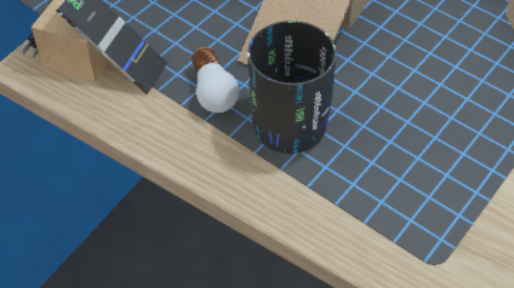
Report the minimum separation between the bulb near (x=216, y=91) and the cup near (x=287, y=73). approx. 1.7 centimetres
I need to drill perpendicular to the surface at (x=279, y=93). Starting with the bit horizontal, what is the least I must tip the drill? approx. 0°
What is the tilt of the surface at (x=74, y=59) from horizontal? approx. 90°
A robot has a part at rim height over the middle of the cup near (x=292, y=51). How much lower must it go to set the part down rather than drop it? approx. 10.0 centimetres
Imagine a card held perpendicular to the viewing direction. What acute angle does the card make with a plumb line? approx. 53°
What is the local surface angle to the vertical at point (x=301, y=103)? approx. 1°
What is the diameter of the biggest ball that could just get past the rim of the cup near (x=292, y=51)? approx. 7.8 centimetres
